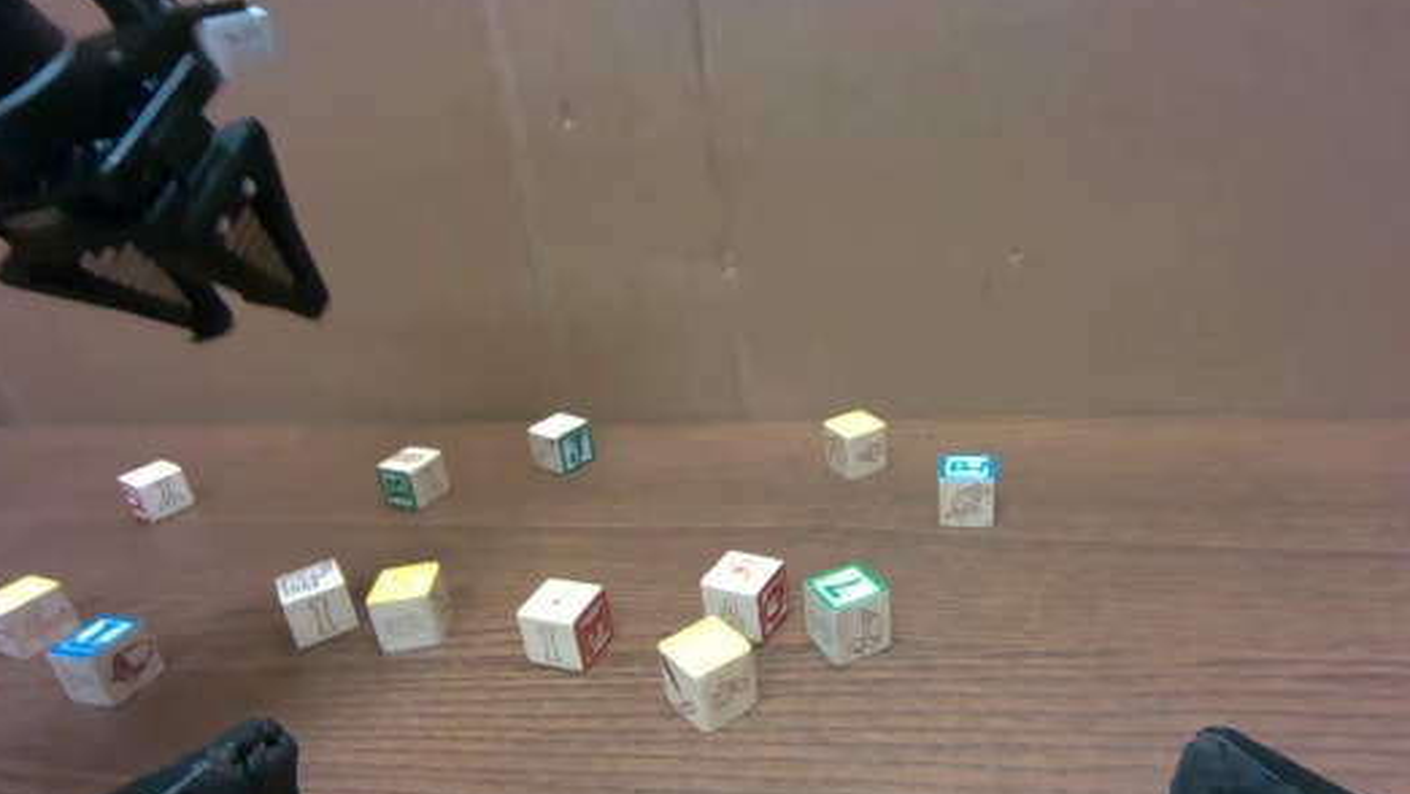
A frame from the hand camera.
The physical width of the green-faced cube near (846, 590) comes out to 3.6 cm.
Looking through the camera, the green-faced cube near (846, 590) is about 39.0 cm away.
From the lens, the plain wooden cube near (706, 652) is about 36.3 cm away.
